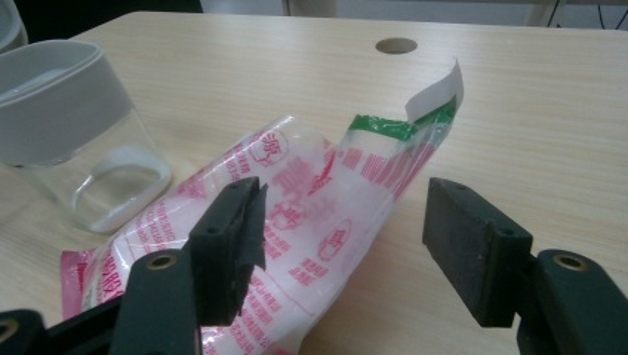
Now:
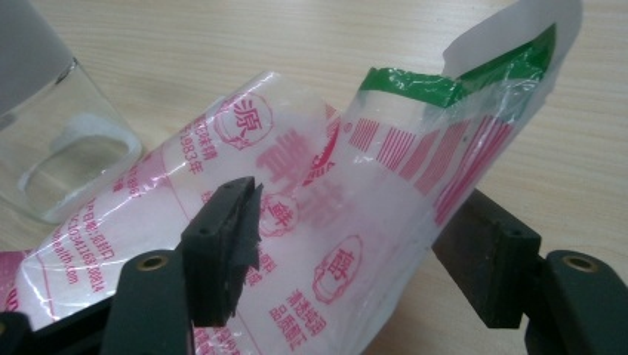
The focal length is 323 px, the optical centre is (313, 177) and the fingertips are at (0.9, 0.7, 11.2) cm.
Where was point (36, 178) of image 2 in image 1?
[82, 197]
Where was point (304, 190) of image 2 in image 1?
[308, 198]
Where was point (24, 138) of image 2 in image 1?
[83, 166]
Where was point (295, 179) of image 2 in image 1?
[301, 193]
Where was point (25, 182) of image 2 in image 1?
[76, 200]
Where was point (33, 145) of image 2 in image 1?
[86, 172]
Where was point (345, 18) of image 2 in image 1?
[336, 75]
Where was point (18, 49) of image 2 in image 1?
[101, 98]
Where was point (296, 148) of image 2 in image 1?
[301, 171]
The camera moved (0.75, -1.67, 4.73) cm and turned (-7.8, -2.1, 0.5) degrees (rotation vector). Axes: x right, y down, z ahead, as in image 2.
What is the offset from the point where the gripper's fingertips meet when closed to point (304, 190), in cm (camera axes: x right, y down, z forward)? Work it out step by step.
Match in image 1: (308, 198)
Lens distortion: small
Without the rotation = (308, 198) rotated by (7.8, 2.1, -0.5) degrees = (320, 154)
Shift in y = 154 − 190 = -36 px
Pixels from centre = 154 − 177 = -23 px
Depth = (focal length × move down − pixels from centre × move ahead) ÷ shift = (323 × (-1.67) − (-23) × 4.73) ÷ (-36) = (-539.41 − (-108.79)) ÷ (-36) = -430.62 ÷ (-36) = 12.0 cm
Right of the camera = (x − centre x) × depth ÷ focal length = (304 − 313) × 12.0 ÷ 323 = -0.3 cm
Down from the camera = (y − centre y) × depth ÷ focal length = (190 − 177) × 12.0 ÷ 323 = 0.5 cm
From the fingertips = (right, down, depth) − fingertips = (-0.3, 0.5, 12.0) − (0.9, 0.7, 11.2) = (-1.2, -0.2, 0.8) cm
Between the fingers? maybe
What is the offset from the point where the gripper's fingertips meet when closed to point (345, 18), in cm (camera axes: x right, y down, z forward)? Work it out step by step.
Match in image 1: (336, 75)
Lens distortion: small
Without the rotation = (336, 75) rotated by (7.8, 2.1, -0.5) degrees = (348, 23)
Shift in y = 23 − 18 = 5 px, too small to triangulate
Depth ≈ 28.7 cm
Right of the camera ≈ 2.9 cm
Down from the camera ≈ -14.3 cm
From the fingertips = (right, down, depth) − fingertips = (2.9, -14.3, 28.7) − (0.9, 0.7, 11.2) = (2.0, -15.0, 17.5) cm
Between the fingers? no
